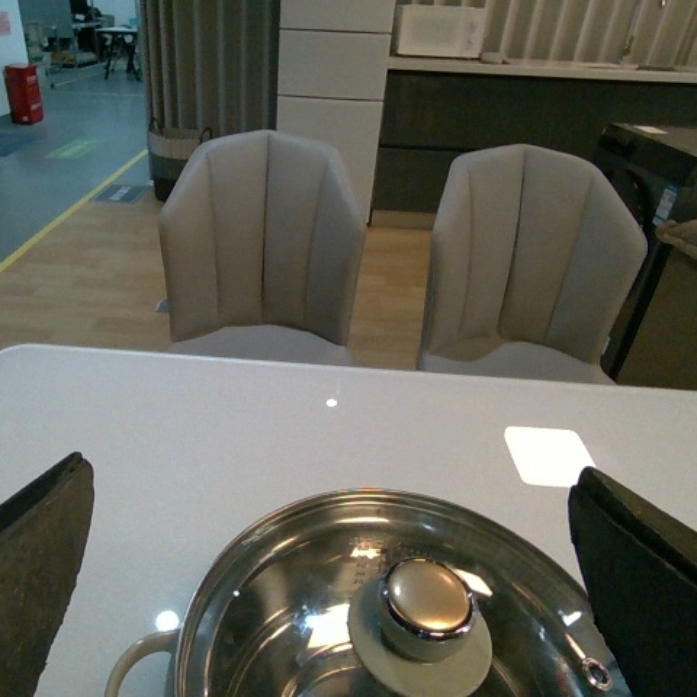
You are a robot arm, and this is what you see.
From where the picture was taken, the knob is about 10 inches away.
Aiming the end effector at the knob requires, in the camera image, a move down.
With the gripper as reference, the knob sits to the right.
